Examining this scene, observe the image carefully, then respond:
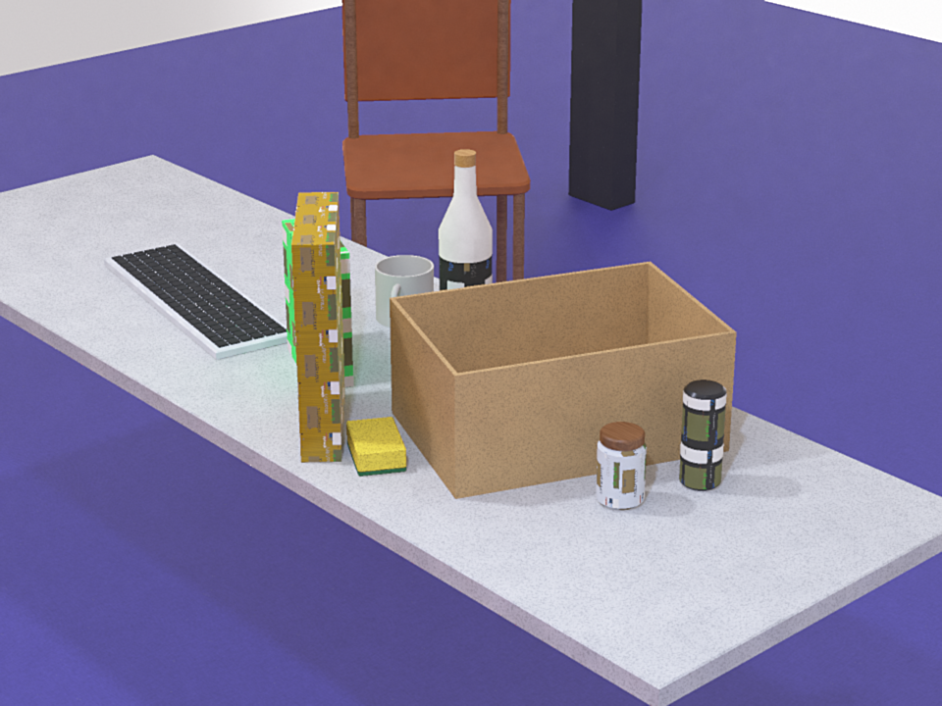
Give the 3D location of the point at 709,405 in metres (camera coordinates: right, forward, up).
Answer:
(0.293, 2.330, -0.064)

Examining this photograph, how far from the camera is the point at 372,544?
387.1cm

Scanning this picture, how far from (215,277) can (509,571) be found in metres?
0.97

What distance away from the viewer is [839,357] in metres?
4.71

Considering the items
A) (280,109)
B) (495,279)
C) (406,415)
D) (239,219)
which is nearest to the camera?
(406,415)

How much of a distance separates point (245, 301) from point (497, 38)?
2030 millimetres

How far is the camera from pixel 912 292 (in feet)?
16.68

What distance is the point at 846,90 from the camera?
22.312 ft

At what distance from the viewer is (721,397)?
233.4cm

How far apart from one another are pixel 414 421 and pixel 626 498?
32.3cm

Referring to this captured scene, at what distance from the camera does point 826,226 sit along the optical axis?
218.10 inches

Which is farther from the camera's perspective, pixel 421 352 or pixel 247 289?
pixel 247 289

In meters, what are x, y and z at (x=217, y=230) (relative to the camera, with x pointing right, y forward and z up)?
(-0.431, 3.228, 0.208)

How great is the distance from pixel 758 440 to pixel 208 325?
844mm

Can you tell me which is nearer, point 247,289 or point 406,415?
point 406,415

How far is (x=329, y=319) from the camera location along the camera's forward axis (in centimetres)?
237.4

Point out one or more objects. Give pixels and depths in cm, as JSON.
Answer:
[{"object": "box", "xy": [319, 326], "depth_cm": 237.7}, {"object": "can", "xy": [703, 434], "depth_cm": 234.7}]

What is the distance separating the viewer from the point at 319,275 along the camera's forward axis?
2.35m
